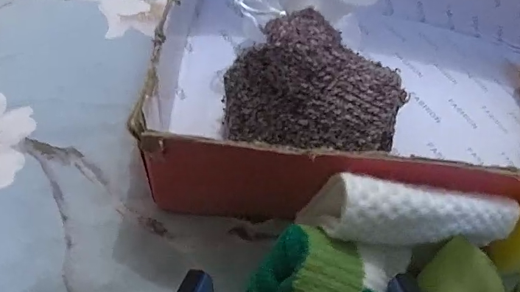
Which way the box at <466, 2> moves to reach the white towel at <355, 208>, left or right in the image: left.
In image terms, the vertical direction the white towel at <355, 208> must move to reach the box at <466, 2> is up.
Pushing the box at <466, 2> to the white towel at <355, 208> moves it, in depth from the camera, closer
